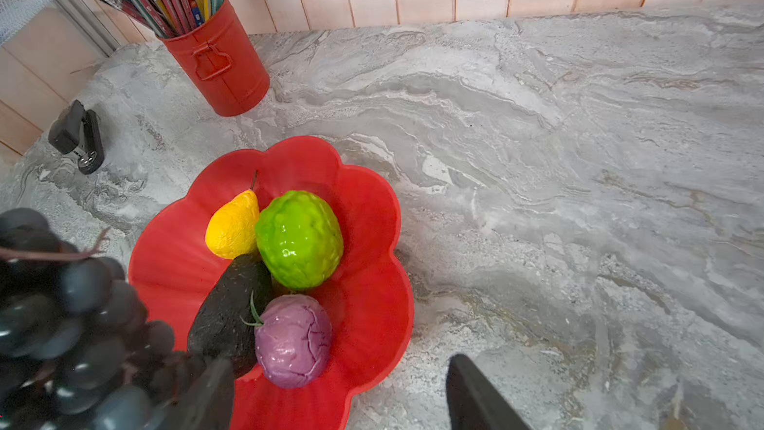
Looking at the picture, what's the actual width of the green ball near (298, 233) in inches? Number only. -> 2.5
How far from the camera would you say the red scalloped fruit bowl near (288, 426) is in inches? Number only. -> 8.6
